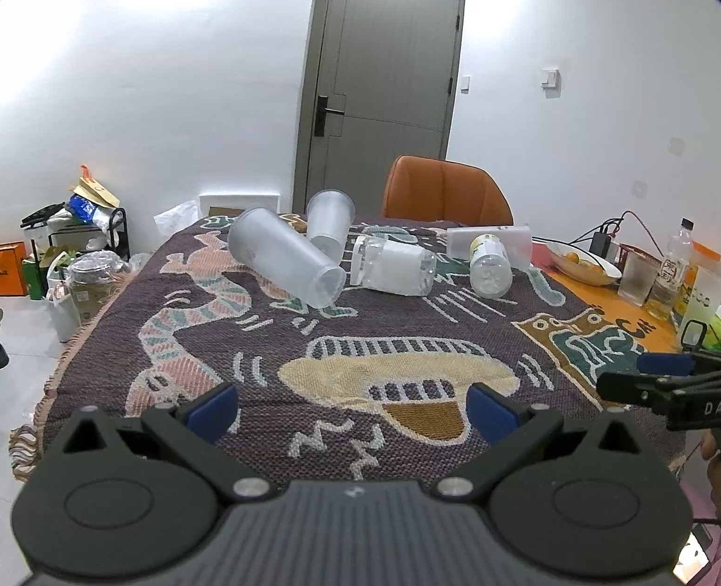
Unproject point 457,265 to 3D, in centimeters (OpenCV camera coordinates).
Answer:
(16.3, -4.7, 57.0)

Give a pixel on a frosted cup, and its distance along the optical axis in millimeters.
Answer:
(285, 260), 379 millimeters

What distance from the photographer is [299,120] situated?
66.65 inches

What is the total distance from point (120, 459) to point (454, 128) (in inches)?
84.59

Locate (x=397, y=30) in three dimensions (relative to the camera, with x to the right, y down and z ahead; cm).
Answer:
(21.9, -150.1, 156.0)

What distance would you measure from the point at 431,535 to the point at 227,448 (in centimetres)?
19.7

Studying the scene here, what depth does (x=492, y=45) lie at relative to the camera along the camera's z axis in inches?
54.47

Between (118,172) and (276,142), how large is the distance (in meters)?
0.928

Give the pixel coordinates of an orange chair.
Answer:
[444, 192]

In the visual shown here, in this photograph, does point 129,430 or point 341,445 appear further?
point 341,445

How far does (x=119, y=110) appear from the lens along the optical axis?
1.368 m

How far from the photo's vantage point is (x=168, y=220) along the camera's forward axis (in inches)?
61.63

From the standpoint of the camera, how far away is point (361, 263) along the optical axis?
426 mm

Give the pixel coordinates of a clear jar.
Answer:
(393, 265)

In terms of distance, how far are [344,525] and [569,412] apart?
1.019 feet

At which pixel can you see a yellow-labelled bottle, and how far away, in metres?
(489, 264), 0.458 metres

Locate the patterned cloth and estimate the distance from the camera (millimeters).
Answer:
[405, 346], 345 millimeters

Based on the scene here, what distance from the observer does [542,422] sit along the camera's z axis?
81 millimetres

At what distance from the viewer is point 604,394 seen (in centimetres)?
17.2

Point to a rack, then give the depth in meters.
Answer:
(77, 243), 1.458 meters

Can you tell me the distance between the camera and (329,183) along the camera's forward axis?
6.207ft

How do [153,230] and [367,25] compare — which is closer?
[367,25]

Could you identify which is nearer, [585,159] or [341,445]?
[341,445]
